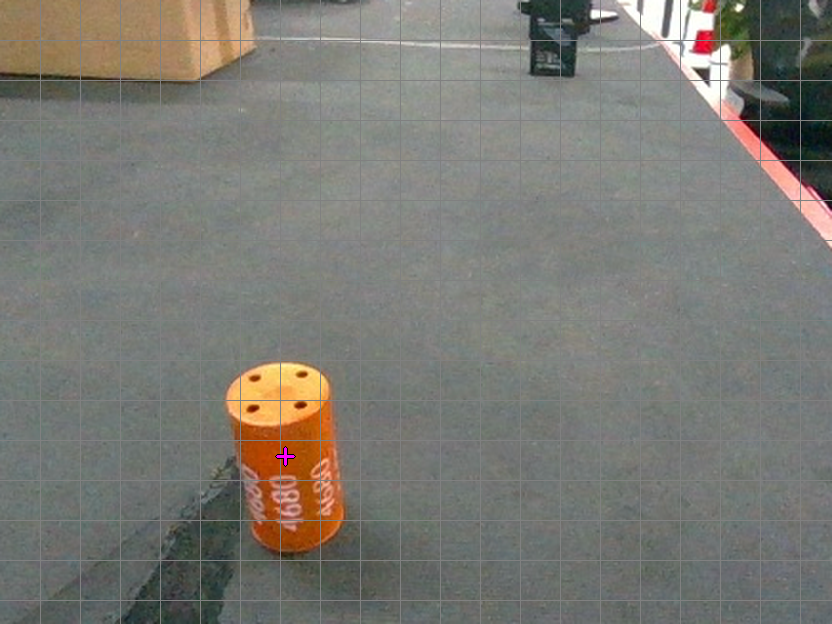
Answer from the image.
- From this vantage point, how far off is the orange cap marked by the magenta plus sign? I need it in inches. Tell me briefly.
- Close to 13.0 inches.
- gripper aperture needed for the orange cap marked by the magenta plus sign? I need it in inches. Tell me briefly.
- Just about 1.7 inches.
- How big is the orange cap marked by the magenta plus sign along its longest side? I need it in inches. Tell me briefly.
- It's about 3.5 inches long.
